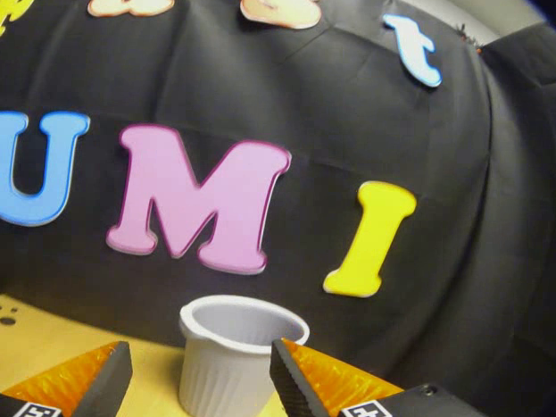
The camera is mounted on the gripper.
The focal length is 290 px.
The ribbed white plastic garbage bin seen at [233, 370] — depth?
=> Around 35.7cm.
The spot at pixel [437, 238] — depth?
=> Around 72.8cm.
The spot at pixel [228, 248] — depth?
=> Around 61.7cm.
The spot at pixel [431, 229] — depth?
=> Around 71.9cm.
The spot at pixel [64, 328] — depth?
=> Around 55.1cm.
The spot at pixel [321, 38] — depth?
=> Around 59.3cm.
